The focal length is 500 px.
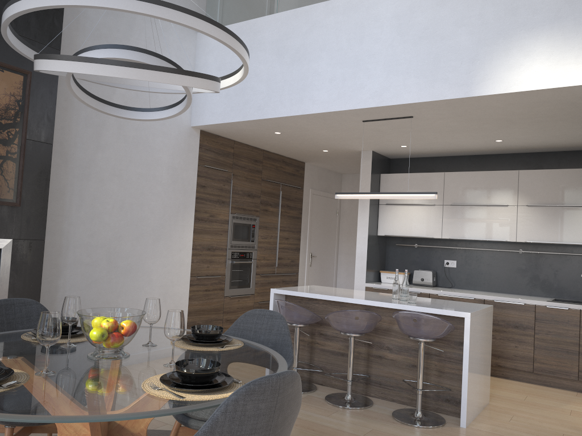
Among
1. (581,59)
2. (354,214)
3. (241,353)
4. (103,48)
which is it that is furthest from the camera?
(354,214)

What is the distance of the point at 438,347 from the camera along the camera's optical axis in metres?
4.08

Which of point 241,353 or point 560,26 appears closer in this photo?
point 241,353

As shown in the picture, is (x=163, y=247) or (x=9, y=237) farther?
(x=163, y=247)

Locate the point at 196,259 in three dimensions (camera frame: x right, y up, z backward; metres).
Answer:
(-1.05, -0.46, -5.65)

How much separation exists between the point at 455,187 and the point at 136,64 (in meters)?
4.84

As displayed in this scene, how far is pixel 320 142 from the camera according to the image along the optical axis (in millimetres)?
5989

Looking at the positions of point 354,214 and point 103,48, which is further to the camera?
point 354,214

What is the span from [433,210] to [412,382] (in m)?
2.50

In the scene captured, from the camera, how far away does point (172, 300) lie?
5354 mm

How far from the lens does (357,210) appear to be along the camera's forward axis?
8326mm

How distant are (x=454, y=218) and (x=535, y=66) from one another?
256 centimetres

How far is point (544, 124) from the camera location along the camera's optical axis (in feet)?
14.9

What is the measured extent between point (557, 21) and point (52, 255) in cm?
430

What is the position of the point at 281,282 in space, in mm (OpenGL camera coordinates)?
(-139, -903, -7058)

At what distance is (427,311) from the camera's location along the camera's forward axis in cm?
395

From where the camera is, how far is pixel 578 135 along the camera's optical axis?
4919 millimetres

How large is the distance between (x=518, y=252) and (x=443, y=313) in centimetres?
246

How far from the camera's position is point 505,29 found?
378 cm

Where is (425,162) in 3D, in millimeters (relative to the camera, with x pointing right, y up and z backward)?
(1737, 716, -6512)

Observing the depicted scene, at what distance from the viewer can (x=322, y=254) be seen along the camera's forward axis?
8011mm

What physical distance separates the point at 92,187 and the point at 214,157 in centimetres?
166

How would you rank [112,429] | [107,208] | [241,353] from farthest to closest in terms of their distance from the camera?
1. [107,208]
2. [241,353]
3. [112,429]
